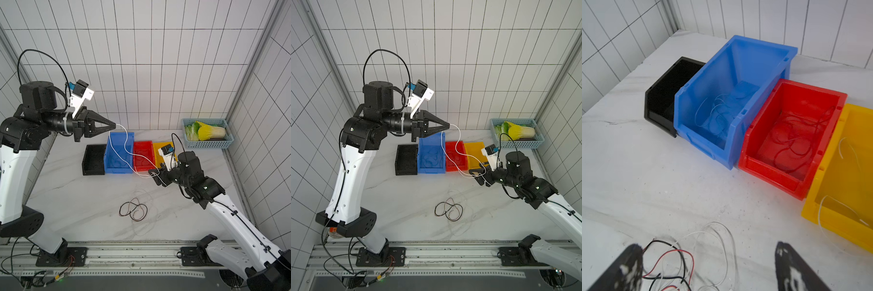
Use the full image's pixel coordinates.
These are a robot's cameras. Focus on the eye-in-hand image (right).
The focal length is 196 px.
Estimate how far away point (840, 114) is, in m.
0.31
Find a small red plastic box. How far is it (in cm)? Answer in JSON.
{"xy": [771, 173], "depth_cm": 33.3}
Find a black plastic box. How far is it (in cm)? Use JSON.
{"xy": [661, 97], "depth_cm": 51.8}
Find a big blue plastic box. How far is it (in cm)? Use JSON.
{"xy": [697, 136], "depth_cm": 39.9}
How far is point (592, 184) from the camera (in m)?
0.48
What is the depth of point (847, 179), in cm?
33.1
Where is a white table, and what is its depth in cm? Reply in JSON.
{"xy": [633, 184], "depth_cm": 44.4}
